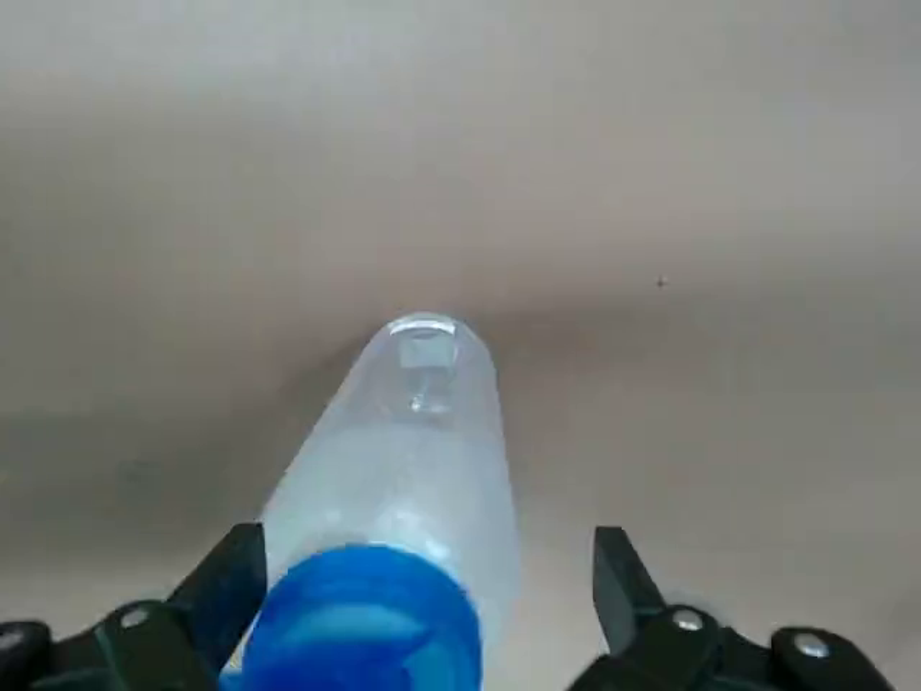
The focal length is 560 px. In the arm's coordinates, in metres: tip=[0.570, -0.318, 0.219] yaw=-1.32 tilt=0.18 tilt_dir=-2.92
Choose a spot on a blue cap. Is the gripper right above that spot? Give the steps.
Blue cap: pixel (360, 621)
Where the gripper would land: (433, 530)
Error right in the image: about -0.015 m
Error up in the image: about -0.003 m
Image right, in the arm's axes = (cos(yaw), sin(yaw)) = (cos(-1.32), sin(-1.32)) = (0.248, -0.969)
Image up, in the arm's axes = (-sin(yaw), cos(yaw)) = (0.969, 0.248)
Move = error right * image right + error up * image up = -0.015 * (0.248, -0.969) + (-0.003) * (0.969, 0.248) = (-0.007, 0.014) m
New position = tip + move = (0.570, -0.318) + (-0.007, 0.014) = (0.563, -0.304) m
Length of the move = sqrt((-0.007)^2 + 0.014^2) = 0.016 m
Lined up (within 0.02 m)? 0.016 < 0.02, so yes
